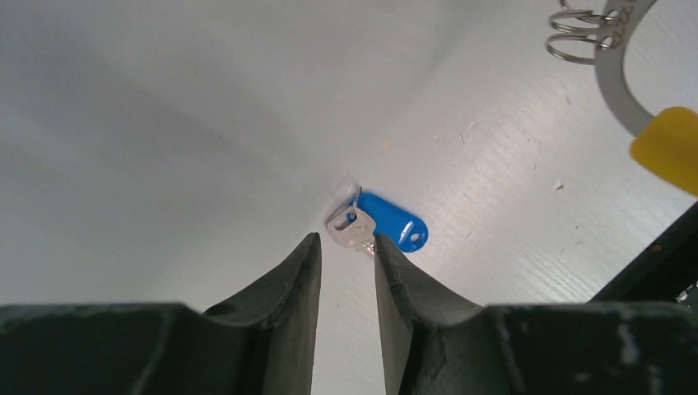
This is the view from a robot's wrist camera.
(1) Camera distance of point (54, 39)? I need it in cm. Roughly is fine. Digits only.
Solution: 17
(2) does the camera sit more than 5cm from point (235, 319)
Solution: yes
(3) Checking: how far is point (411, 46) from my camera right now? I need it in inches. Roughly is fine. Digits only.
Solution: 7
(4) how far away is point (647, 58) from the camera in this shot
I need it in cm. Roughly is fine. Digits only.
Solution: 18
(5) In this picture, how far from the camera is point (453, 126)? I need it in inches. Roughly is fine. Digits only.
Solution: 7
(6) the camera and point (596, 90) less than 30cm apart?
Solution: yes
